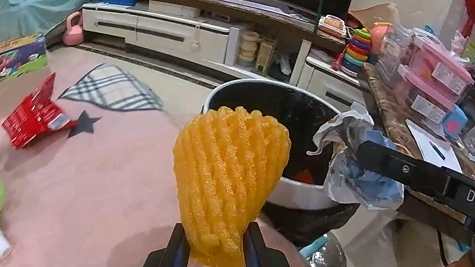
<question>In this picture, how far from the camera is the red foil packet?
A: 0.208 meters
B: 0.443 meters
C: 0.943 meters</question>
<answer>A</answer>
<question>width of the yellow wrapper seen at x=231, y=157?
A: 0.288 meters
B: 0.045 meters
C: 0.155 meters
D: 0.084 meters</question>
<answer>B</answer>
